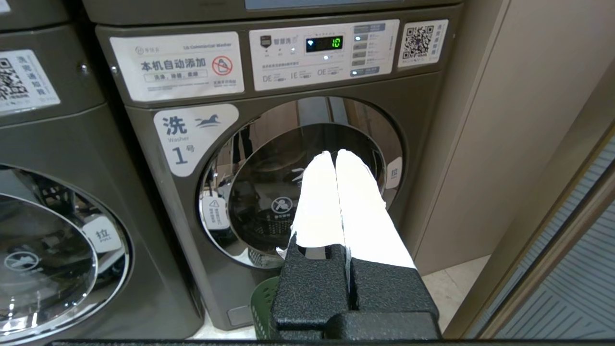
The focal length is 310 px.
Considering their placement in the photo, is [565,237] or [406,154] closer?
[565,237]

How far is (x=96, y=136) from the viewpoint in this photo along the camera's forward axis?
1.826ft

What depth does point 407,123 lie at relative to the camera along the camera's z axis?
740 millimetres

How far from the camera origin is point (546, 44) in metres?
0.689

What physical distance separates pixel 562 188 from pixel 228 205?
625 mm

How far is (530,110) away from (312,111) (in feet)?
2.000

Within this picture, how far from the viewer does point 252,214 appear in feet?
2.494

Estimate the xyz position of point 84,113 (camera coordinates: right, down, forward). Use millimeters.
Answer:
(-382, -104, 525)

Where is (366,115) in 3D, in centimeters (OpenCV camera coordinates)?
(12.6, -12.9, 68.7)

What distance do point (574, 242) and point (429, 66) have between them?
410 mm

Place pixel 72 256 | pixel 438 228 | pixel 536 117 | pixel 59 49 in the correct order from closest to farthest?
pixel 59 49, pixel 72 256, pixel 536 117, pixel 438 228

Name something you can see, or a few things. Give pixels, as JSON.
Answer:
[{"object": "laundry basket", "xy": [262, 307]}]

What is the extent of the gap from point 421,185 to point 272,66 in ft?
1.991

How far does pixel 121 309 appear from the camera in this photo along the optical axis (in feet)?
2.720

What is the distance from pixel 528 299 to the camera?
579mm

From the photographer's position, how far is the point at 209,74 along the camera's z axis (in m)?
0.521

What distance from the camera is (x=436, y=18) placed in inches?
23.25
